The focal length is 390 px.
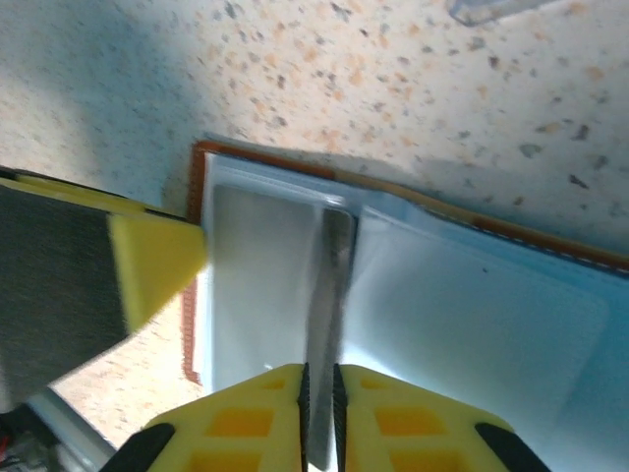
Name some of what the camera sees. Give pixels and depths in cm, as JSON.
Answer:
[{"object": "open pockets", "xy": [472, 314], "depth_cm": 9.3}, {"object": "pale grey credit card", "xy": [332, 285], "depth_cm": 11.6}]

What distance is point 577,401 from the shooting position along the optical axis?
0.279ft

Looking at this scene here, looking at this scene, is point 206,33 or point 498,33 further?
point 206,33

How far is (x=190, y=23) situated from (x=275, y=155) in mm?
56

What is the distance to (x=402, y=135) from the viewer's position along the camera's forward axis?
0.330 feet

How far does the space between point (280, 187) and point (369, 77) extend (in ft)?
0.140

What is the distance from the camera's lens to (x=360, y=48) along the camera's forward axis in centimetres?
10.1

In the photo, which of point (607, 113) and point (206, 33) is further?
point (206, 33)

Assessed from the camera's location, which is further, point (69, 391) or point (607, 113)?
point (69, 391)

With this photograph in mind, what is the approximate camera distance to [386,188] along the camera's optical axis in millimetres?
106

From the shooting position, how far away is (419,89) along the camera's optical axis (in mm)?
96

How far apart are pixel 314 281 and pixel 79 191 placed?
0.299ft

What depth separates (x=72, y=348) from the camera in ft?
0.336

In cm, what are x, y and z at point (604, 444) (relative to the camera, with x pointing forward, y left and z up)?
(8.5, -6.5, -4.6)

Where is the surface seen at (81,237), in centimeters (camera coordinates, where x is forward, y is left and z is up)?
(9.9, 6.1, 0.1)

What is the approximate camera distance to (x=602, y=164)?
0.260ft

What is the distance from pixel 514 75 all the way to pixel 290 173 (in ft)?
0.217

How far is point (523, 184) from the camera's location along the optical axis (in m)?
0.088
